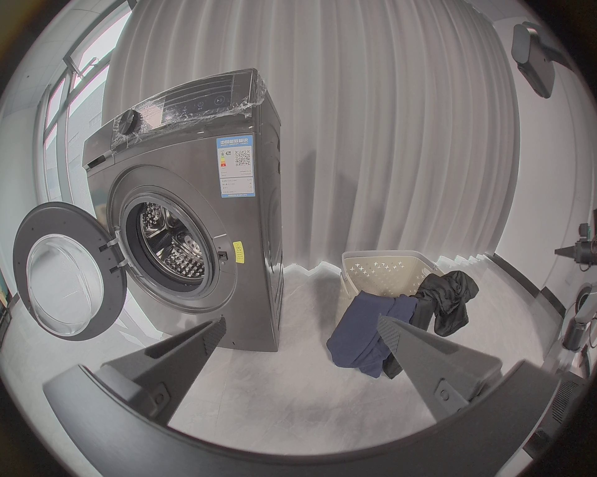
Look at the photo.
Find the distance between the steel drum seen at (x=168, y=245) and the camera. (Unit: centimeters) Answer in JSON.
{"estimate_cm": 61.8}

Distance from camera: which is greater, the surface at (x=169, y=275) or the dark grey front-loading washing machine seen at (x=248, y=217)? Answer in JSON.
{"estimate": "surface at (x=169, y=275)"}

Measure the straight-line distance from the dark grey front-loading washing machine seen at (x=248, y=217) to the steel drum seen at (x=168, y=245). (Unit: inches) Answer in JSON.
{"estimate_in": 23.0}

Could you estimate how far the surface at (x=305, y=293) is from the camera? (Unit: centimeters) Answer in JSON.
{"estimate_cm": 88.0}

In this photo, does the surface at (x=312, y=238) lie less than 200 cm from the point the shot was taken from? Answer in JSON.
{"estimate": true}

